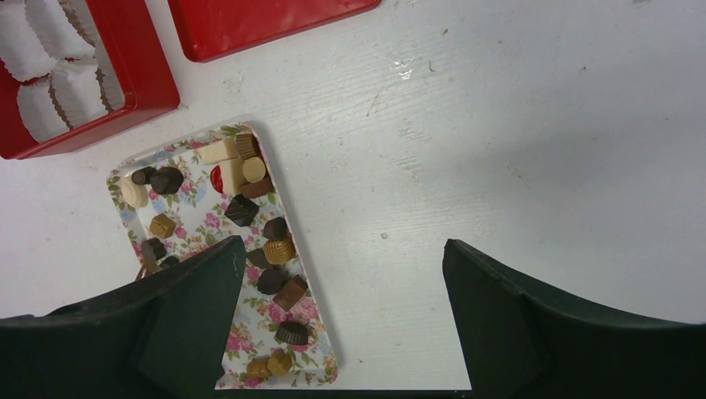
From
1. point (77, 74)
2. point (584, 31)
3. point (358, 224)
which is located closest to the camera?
point (584, 31)

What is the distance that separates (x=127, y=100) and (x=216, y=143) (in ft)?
0.272

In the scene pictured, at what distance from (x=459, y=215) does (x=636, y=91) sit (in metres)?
0.158

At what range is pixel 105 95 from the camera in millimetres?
369

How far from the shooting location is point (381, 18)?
0.974 ft

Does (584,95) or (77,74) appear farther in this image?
(77,74)

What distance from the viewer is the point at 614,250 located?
11.45 inches

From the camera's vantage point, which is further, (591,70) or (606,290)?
(606,290)

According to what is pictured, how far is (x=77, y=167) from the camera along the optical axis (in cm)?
44.3

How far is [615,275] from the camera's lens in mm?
295

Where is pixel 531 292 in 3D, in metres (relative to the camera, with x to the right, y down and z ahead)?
(0.044, 0.023, 0.087)

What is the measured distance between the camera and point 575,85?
0.269 m

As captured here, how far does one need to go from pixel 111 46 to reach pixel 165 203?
17.2 cm

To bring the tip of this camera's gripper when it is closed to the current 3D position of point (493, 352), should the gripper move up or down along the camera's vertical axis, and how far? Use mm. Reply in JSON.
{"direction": "down", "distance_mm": 24}

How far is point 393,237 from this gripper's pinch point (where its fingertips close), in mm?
201

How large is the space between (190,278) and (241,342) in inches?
14.91

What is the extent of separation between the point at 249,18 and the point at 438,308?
325mm

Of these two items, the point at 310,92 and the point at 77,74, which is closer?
the point at 310,92

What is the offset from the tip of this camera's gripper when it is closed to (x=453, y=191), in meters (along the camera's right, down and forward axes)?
(0.093, -0.025, 0.167)

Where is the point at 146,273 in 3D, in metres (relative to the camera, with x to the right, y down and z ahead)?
(-0.246, 0.091, 0.433)

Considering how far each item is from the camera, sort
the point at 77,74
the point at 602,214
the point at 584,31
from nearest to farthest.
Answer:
the point at 584,31
the point at 602,214
the point at 77,74

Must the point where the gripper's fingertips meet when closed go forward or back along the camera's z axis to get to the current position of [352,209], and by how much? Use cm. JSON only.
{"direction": "forward", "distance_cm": 20.0}

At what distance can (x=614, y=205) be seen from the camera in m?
0.282

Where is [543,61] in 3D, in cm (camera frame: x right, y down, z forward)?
(14.6, -10.4, 27.2)

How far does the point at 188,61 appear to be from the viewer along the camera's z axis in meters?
0.360

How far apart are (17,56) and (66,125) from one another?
0.283 feet

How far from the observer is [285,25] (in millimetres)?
319
